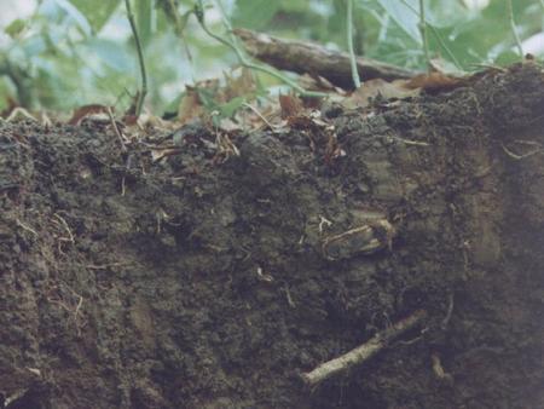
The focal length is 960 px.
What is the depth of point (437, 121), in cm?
54.5
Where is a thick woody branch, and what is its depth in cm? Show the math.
Position in the image: (316, 61)
Endpoints: (233, 32), (412, 75)
Size in pixels = sqrt((412 - 233)^2 + (75 - 32)^2) = 184 px
Real size ≈ 13.3 cm
Depth = focal length * real size / size in pixels = 960 * 13.3 / 184 = 69.4 cm
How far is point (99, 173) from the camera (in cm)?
54.3
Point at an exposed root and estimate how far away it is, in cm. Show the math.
Position in the image: (363, 350)
Endpoints: (306, 384), (426, 314)
Size in pixels = sqrt((426 - 306)^2 + (384 - 314)^2) = 139 px
Real size ≈ 7.7 cm
Depth = focal length * real size / size in pixels = 960 * 7.7 / 139 = 53.2 cm
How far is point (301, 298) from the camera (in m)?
0.537
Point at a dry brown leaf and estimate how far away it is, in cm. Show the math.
Position in the image: (87, 113)
Endpoints: (68, 121), (111, 107)
Size in pixels = sqrt((111 - 68)^2 + (121 - 107)^2) = 45 px
Real size ≈ 3.0 cm
Depth = focal length * real size / size in pixels = 960 * 3.0 / 45 = 64.0 cm
